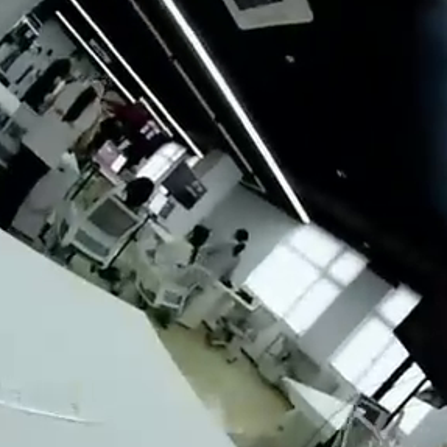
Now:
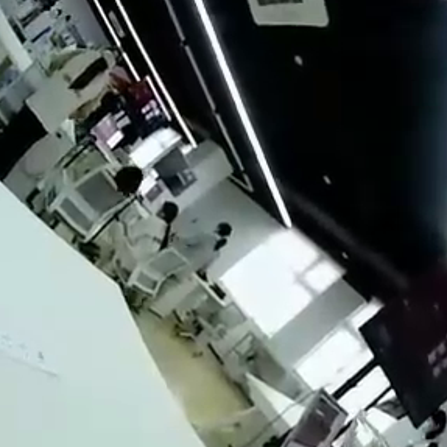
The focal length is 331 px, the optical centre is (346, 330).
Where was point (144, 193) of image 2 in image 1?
[156, 212]
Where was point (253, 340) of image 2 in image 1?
[285, 340]
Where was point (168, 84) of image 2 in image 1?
[164, 101]
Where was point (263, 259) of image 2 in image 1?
[286, 258]
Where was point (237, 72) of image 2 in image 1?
[231, 79]
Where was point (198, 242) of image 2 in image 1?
[217, 249]
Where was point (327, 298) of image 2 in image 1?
[354, 289]
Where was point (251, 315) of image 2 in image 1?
[280, 315]
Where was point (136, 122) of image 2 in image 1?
[137, 143]
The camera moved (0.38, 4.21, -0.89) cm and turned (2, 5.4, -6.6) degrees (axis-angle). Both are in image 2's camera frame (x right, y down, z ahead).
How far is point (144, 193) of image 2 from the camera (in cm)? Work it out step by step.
In image 1: (156, 212)
Lens distortion: too large to triangulate
Depth by eye ≈ 287.6 cm
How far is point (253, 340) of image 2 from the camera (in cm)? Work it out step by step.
In image 1: (285, 340)
Lens distortion: small
Without the rotation = (285, 340) rotated by (-2, -5.4, 6.6) degrees = (251, 343)
Disparity in y = 343 - 340 = 3 px, too small to triangulate
Depth by eye ≈ 499.5 cm
